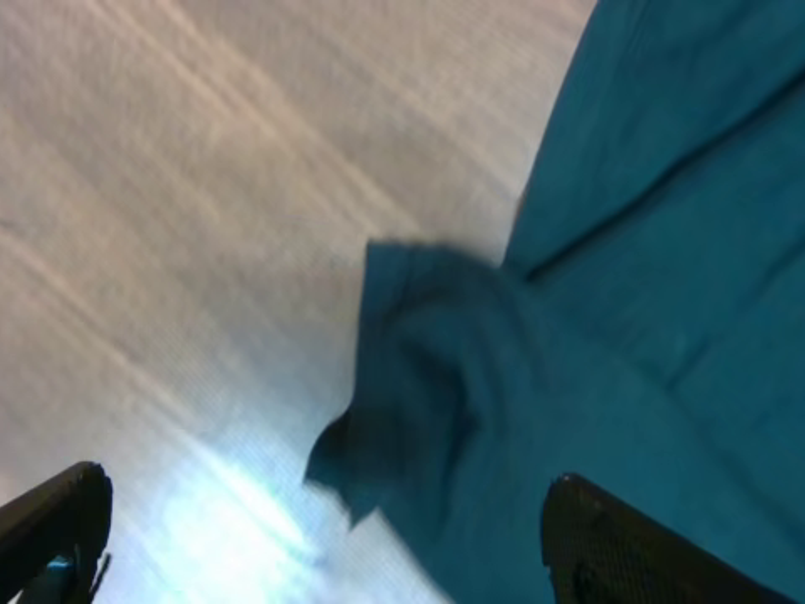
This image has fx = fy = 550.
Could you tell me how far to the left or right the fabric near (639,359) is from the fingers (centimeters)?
Right: 14.5 cm
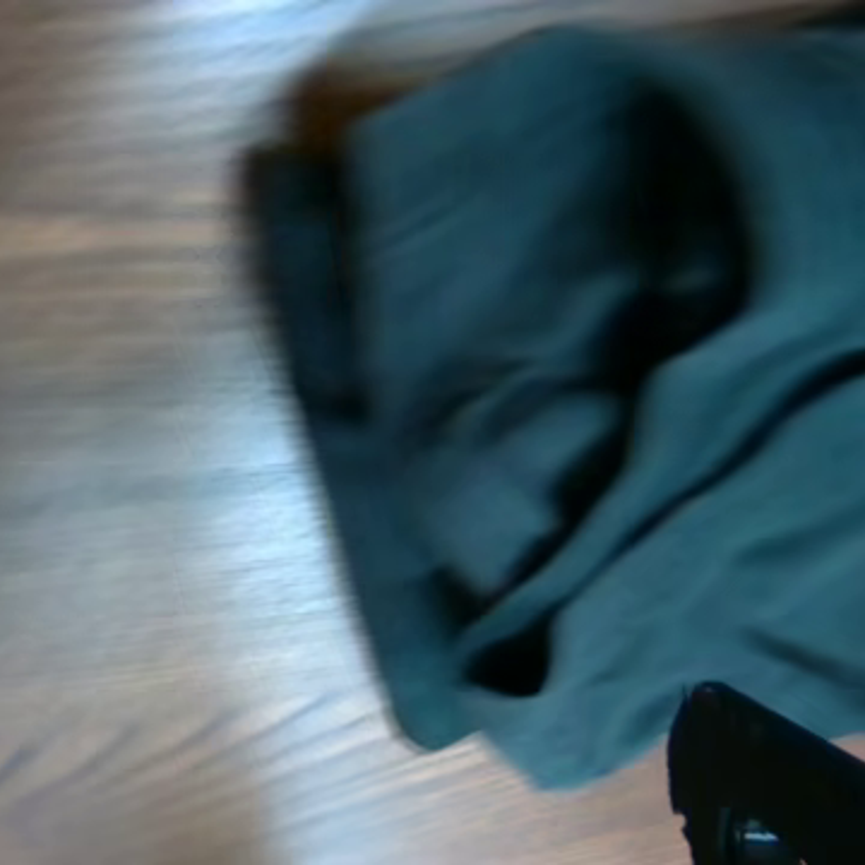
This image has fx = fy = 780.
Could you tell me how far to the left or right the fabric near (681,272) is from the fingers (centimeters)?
Right: 7.8 cm
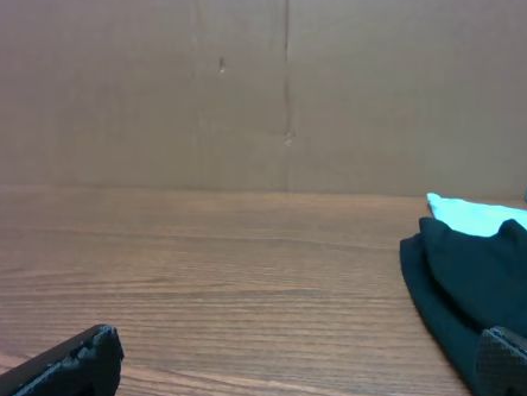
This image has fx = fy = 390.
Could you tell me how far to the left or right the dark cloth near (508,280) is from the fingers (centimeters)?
Right: 20.2 cm
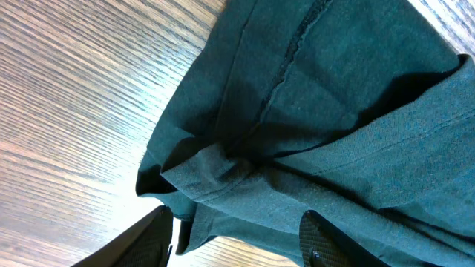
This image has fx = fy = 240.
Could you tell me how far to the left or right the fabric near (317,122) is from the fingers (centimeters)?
Right: 4.3 cm
